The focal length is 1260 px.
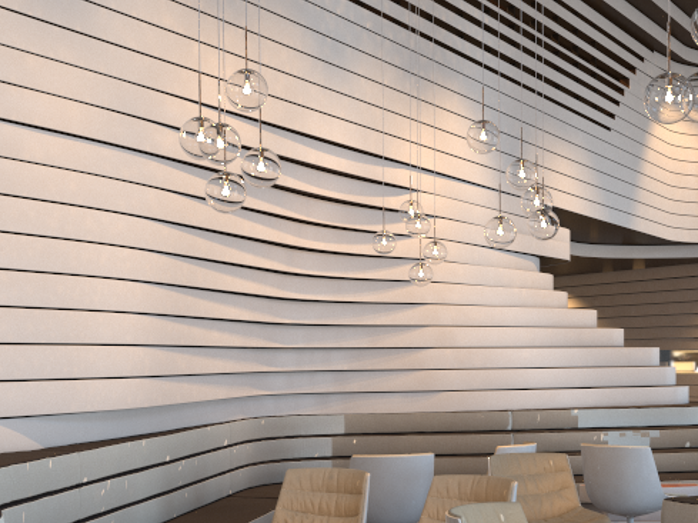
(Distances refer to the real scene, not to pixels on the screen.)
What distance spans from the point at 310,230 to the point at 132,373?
2576mm

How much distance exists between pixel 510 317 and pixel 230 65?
407 centimetres

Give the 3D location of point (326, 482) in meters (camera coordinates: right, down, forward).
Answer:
(-0.12, 1.19, 6.73)

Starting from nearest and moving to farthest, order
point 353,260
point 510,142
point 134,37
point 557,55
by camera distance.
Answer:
point 134,37 < point 353,260 < point 510,142 < point 557,55

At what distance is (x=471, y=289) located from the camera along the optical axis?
425 inches

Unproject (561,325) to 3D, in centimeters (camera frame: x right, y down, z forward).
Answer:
(194, 58, 1146)

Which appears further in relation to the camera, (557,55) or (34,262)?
(557,55)

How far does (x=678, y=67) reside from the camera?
16.9 m

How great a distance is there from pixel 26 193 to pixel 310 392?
413cm

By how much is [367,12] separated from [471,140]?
3415 millimetres

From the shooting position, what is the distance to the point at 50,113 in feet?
21.4

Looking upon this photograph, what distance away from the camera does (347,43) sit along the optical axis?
30.4ft

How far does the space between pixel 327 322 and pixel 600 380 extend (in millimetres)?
2794

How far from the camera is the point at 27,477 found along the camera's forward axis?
220 inches

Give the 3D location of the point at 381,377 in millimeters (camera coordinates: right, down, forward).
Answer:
(268, 954, 10257)

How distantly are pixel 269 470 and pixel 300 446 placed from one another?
39cm

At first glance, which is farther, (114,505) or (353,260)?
(353,260)

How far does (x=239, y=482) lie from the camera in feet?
30.1

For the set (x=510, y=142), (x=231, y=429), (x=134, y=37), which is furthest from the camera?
(x=510, y=142)

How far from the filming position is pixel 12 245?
20.4 ft

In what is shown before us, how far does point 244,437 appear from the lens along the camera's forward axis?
9375 mm

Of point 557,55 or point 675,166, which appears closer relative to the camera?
point 557,55

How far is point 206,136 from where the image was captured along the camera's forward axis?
16.3 ft
